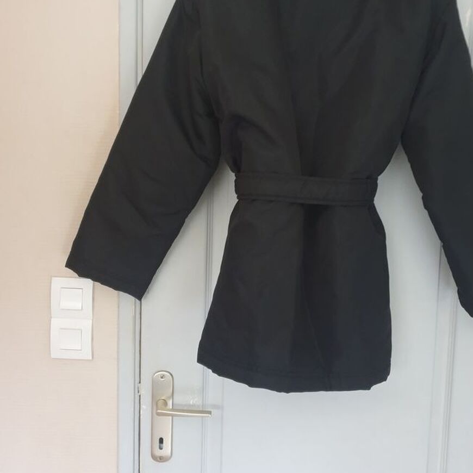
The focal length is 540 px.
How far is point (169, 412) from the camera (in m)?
1.00
